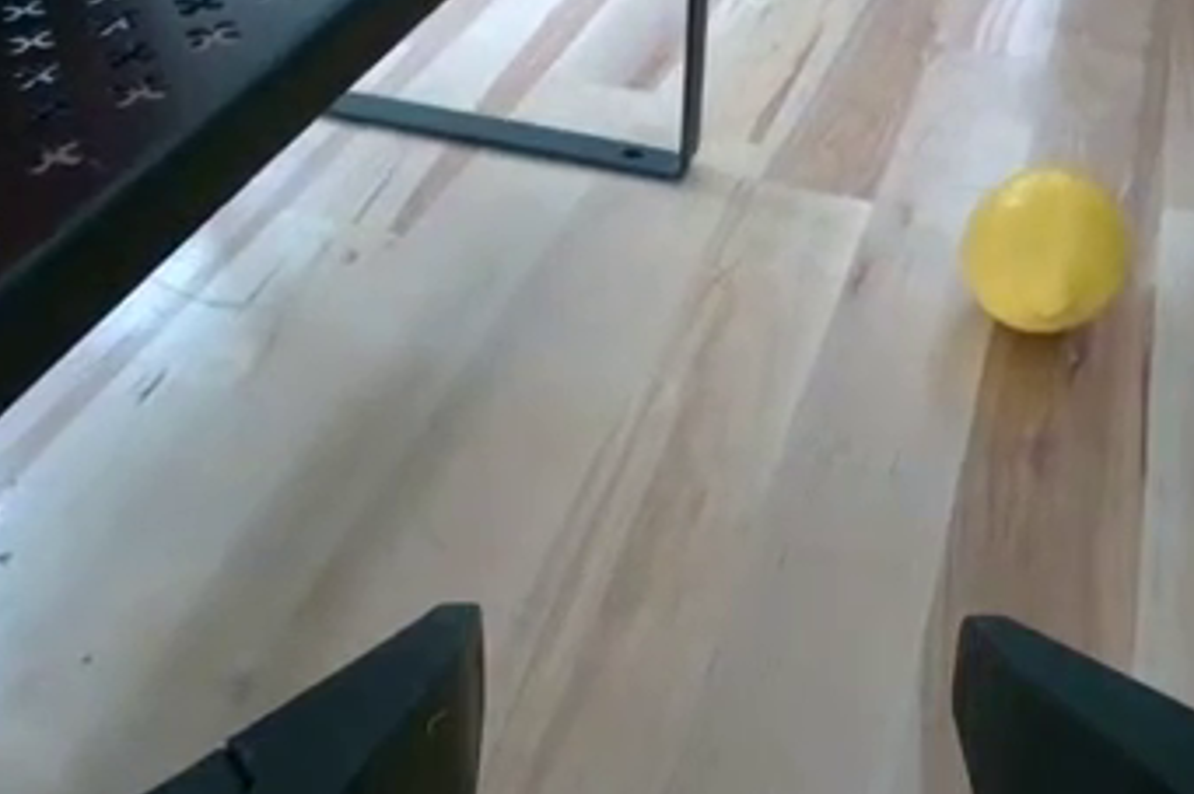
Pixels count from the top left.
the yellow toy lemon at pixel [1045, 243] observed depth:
29.9 cm.
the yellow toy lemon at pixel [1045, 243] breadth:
4.4 cm.
